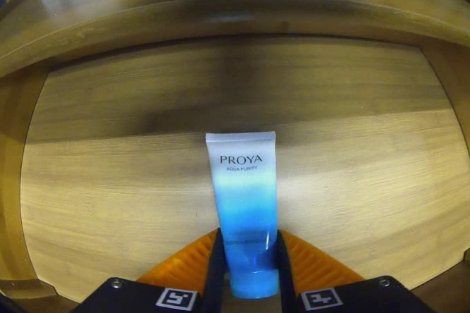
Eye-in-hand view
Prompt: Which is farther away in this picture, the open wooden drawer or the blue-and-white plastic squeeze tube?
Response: open wooden drawer

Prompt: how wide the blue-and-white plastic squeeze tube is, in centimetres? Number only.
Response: 3.4

